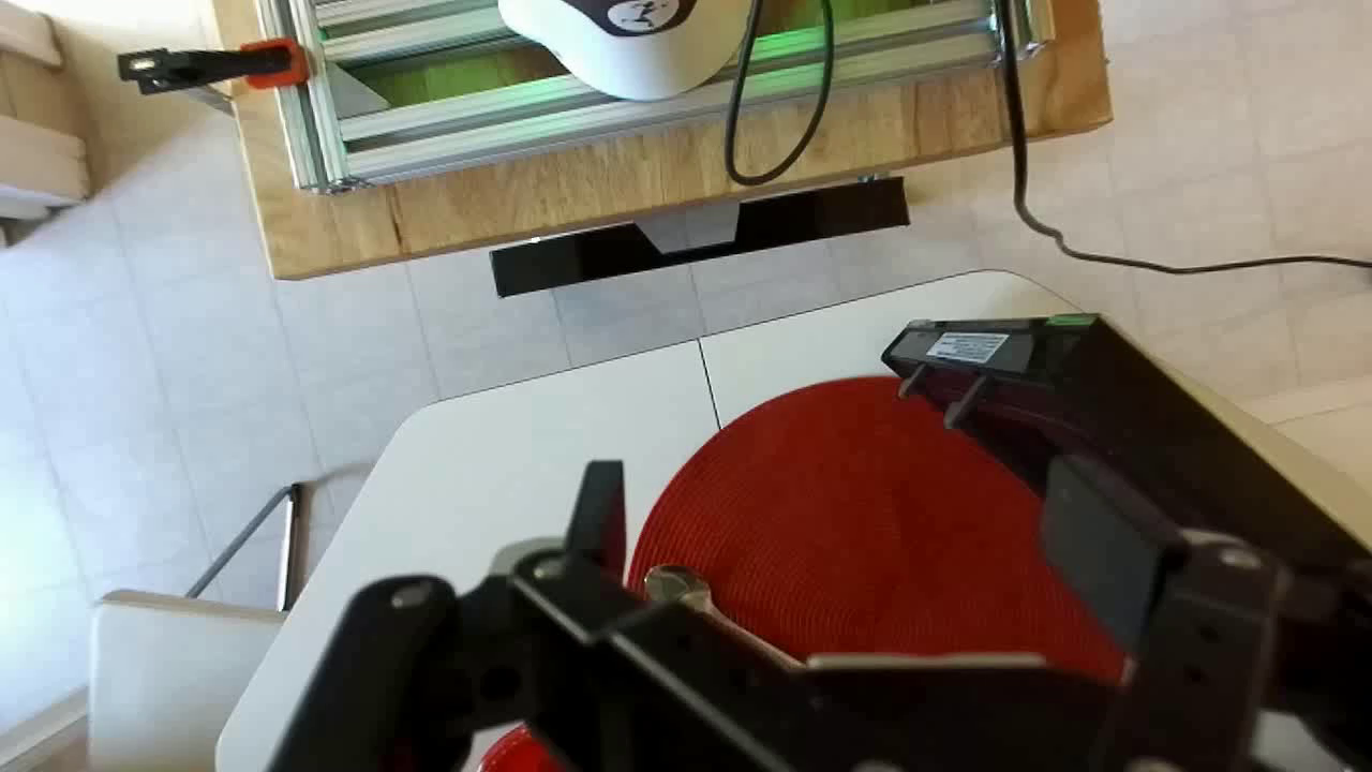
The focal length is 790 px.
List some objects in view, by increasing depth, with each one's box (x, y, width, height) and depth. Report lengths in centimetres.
1. black bar: [882, 316, 487, 258]; 28.8 cm
2. black and red clamp: [118, 39, 192, 55]; 50.8 cm
3. aluminum frame: [258, 0, 796, 193]; 53.1 cm
4. red round placemat: [629, 377, 494, 306]; 57.8 cm
5. white chair: [88, 484, 216, 288]; 85.9 cm
6. black bar: [491, 178, 419, 119]; 115.3 cm

